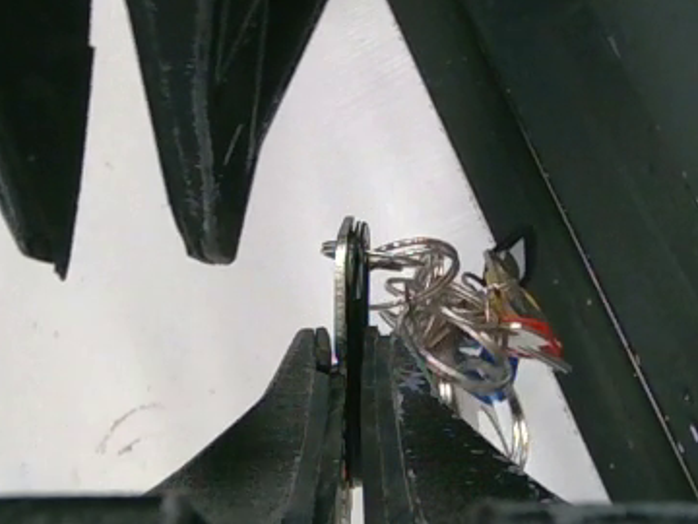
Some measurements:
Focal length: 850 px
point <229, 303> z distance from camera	473 mm
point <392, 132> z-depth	467 mm
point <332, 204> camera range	468 mm
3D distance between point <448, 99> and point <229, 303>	166 mm
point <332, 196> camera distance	469 mm
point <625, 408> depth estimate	402 mm
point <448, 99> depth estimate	462 mm
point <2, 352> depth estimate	511 mm
